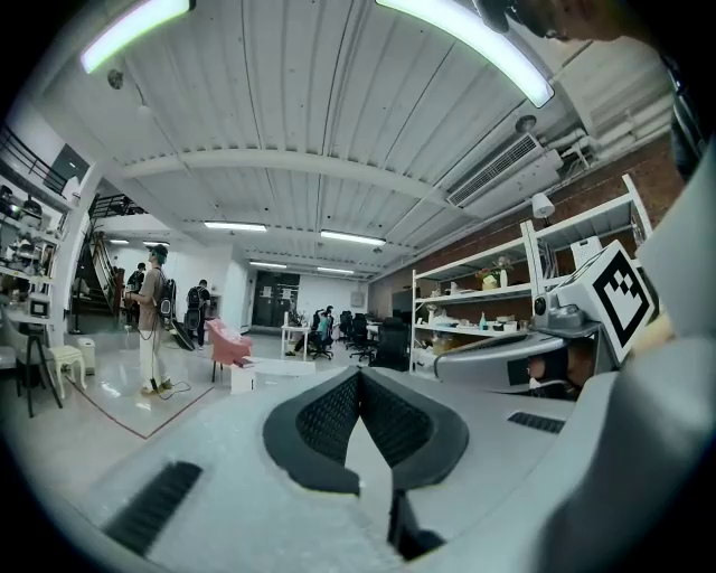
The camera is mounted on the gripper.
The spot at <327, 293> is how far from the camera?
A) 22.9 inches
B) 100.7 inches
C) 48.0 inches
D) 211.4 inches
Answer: D
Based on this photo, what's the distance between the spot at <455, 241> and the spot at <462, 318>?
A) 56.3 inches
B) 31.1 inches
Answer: A
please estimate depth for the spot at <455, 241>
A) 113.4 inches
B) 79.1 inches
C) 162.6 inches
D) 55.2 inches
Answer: A
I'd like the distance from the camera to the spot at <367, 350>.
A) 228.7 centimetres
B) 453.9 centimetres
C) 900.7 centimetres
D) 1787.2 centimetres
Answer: B
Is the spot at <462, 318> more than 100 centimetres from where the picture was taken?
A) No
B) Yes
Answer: B
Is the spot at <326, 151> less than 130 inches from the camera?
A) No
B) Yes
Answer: B
